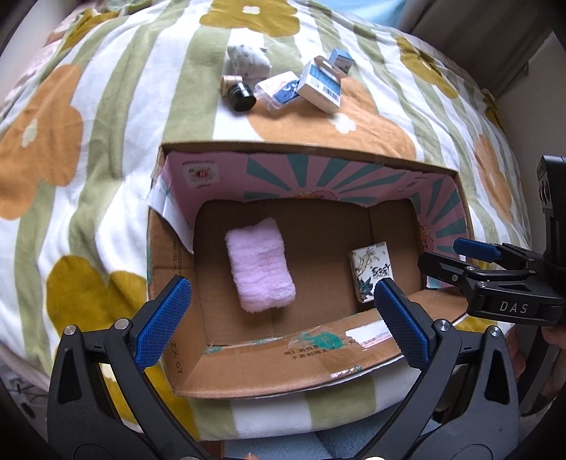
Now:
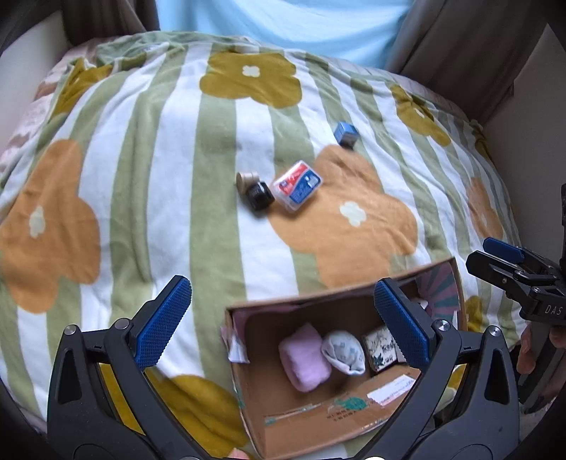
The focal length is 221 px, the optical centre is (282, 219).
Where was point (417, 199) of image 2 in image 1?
[416, 128]
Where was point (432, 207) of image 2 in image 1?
[434, 140]
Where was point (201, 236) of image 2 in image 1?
[176, 128]
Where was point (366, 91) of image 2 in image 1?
[369, 37]
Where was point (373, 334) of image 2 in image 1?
[362, 249]
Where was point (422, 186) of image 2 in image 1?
[423, 119]
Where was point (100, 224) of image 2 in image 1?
[85, 126]
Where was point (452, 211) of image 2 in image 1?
[457, 153]
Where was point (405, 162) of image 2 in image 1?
[405, 98]
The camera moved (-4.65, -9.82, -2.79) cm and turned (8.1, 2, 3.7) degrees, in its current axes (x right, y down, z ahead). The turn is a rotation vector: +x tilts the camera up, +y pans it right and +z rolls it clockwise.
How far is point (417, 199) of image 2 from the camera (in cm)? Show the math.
In image 1: (416, 128)
Lens distortion: too large to triangulate
Depth ≈ 39.6 cm
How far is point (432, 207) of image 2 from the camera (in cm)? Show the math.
In image 1: (434, 140)
Lens distortion: too large to triangulate
Depth ≈ 40.0 cm
